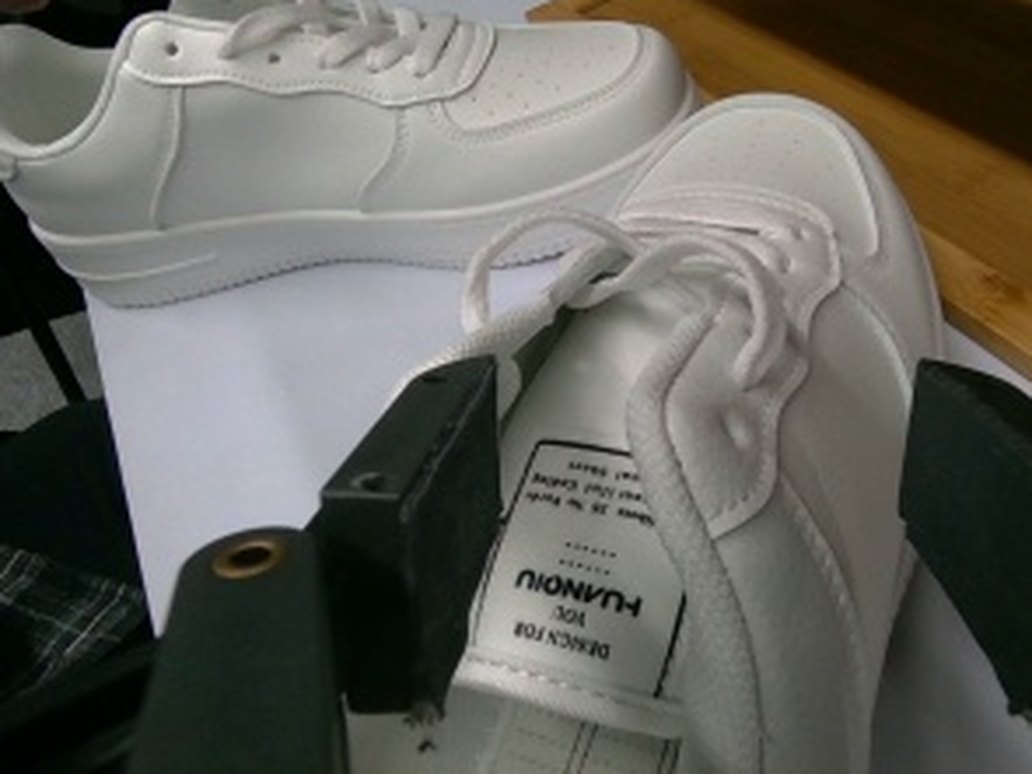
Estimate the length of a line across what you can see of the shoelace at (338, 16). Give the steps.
Physical size: about 6.4 cm
Edges: (265, 9), (453, 28)
Apparent size = sqrt((453 - 265)^2 + (28 - 9)^2) = 189 px
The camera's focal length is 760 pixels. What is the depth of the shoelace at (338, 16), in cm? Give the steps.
Depth = focal length * physical size / apparent size = 760 * 6.4 / 189 = 25.7 cm
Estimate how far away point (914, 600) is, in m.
0.186
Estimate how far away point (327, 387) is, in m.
0.273
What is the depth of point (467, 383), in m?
0.094
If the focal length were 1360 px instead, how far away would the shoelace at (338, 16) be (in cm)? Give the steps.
Depth = focal length * physical size / apparent size = 1360 * 6.4 / 189 = 46.1 cm
